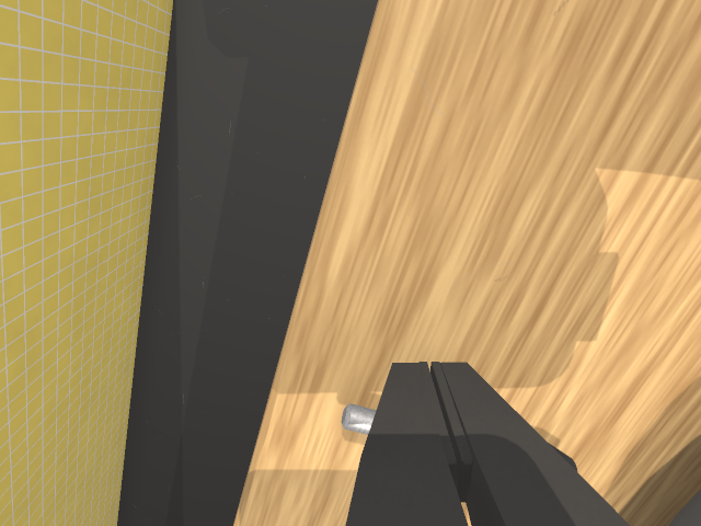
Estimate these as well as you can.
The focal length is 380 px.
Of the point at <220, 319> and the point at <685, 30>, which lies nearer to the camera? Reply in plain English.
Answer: I'd say the point at <685, 30>.
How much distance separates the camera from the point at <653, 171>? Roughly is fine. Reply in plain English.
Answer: I'd estimate 3 in.
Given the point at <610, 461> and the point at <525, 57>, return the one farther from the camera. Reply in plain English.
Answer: The point at <610, 461> is farther.
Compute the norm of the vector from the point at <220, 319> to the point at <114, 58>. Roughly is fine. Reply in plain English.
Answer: Straight line: 19 in.
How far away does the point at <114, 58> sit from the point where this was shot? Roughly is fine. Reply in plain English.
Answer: Looks like 19 in.
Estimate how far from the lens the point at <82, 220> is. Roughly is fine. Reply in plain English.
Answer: That's 20 in.
